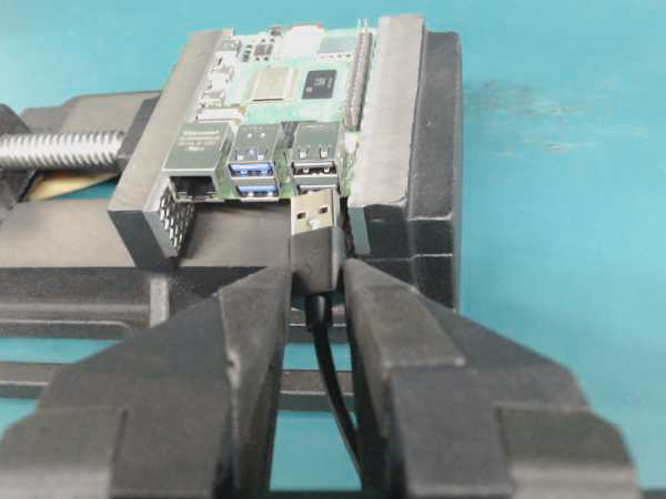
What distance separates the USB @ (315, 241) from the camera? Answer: 170 mm.
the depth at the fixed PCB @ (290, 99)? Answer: 240 mm.
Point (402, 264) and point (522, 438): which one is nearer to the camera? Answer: Point (522, 438).
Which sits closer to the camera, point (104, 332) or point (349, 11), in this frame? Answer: Point (104, 332).
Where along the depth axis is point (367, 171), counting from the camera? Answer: 209 mm.
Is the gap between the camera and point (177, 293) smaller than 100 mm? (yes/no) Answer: No.
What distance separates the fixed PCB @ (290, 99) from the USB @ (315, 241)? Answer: 86 mm.
